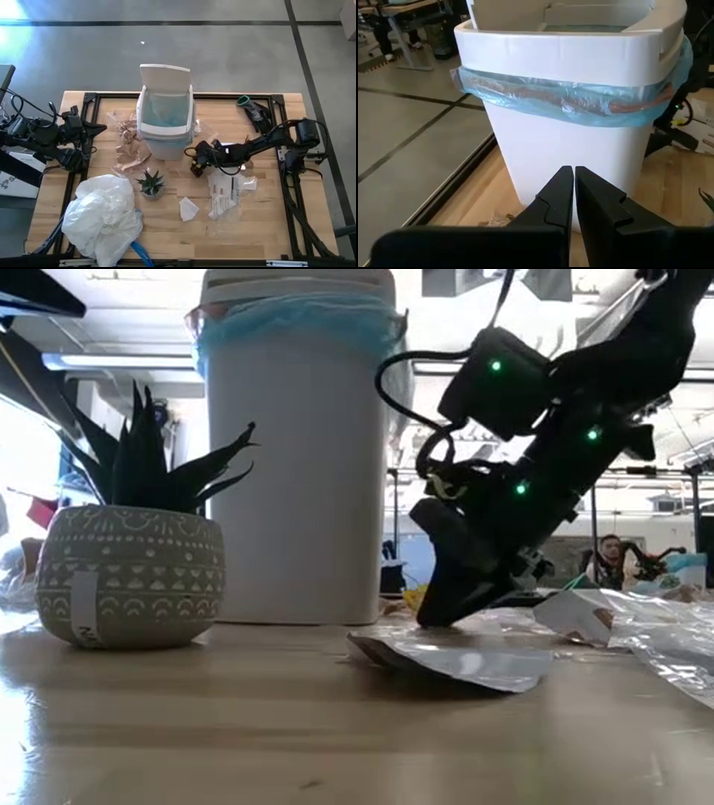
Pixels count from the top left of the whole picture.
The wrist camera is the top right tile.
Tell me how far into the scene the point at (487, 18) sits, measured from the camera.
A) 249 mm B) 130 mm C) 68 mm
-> A) 249 mm
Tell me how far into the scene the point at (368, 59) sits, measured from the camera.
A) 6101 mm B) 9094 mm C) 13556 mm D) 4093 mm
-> D) 4093 mm
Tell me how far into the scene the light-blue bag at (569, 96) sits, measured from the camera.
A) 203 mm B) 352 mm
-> A) 203 mm
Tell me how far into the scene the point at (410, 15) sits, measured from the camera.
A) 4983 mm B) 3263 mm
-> B) 3263 mm
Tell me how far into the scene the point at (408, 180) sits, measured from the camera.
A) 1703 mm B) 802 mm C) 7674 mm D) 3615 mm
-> A) 1703 mm
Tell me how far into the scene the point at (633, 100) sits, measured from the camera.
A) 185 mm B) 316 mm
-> A) 185 mm
